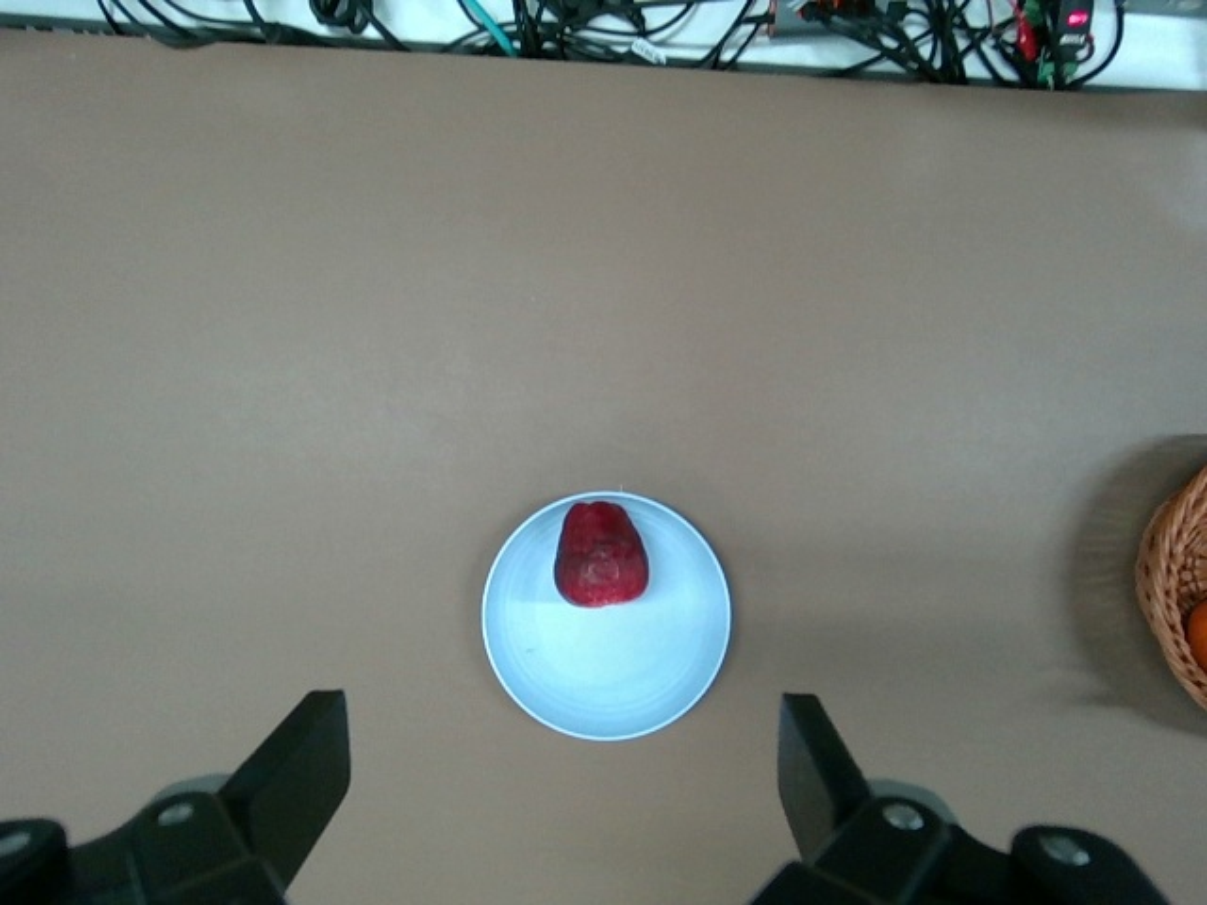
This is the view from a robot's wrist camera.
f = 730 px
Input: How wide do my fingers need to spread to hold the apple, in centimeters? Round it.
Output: 6
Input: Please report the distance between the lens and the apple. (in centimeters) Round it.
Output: 51
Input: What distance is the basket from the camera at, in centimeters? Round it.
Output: 56
